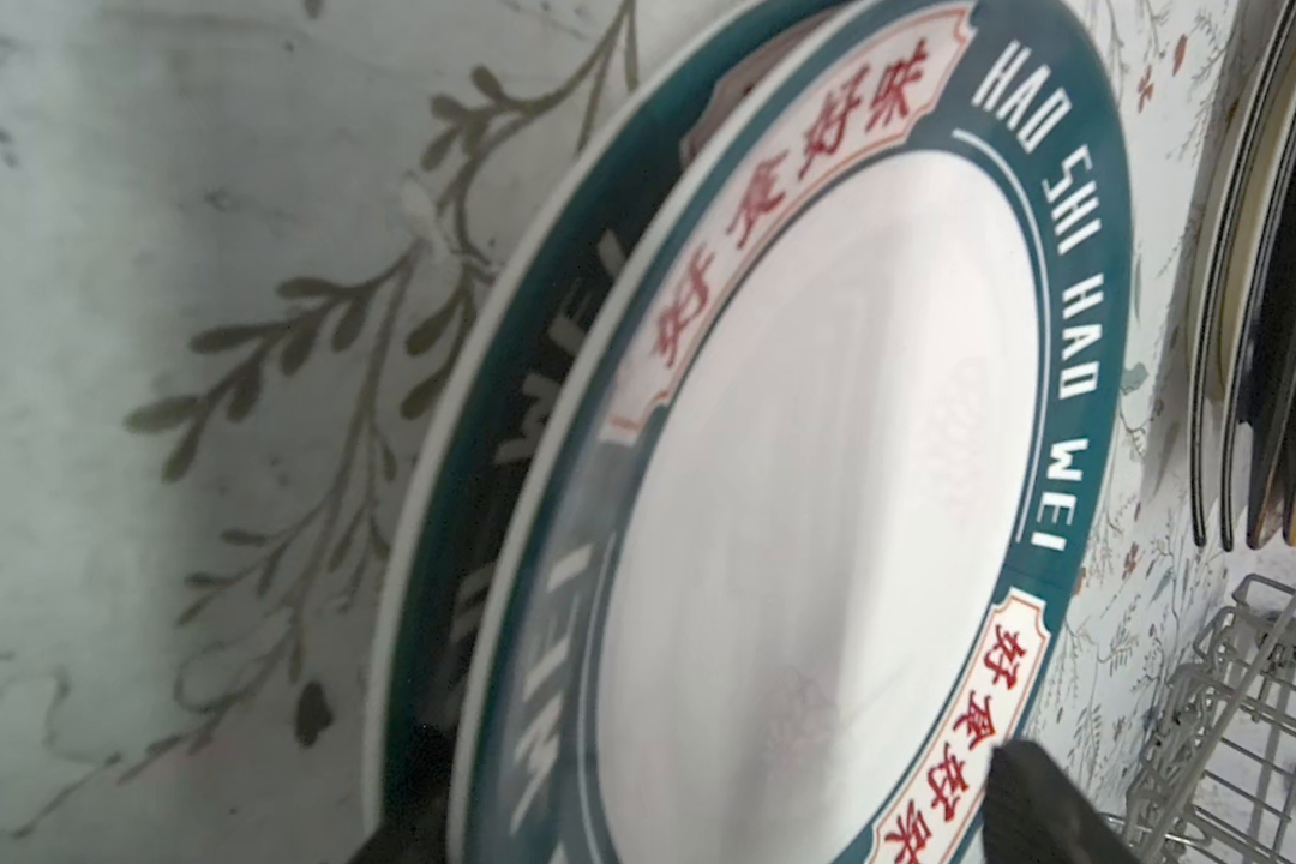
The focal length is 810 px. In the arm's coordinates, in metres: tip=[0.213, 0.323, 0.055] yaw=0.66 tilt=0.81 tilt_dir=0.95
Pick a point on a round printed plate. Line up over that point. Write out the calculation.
Round printed plate: pixel (783, 589)
Spot straight below the gripper: (617, 688)
Error right in the image ≈ 0.035 m
Error up in the image ≈ -0.001 m
Image right, in the arm's axes = (cos(yaw), sin(yaw)) = (cos(0.66), sin(0.66)) = (0.790, 0.613)
Image up, in the arm's axes = (-sin(yaw), cos(yaw)) = (-0.613, 0.790)
Move = error right × image right + error up × image up = 0.035 × (0.790, 0.613) + (-0.001) × (-0.613, 0.790) = (0.028, 0.021) m
Goal = tip + move = (0.213, 0.323) + (0.028, 0.021) = (0.241, 0.344) m
Distance to move = √(0.028² + 0.021²) = 0.035 m
Lined up already (within 0.02 m)? 0.035 ≥ 0.02, so no
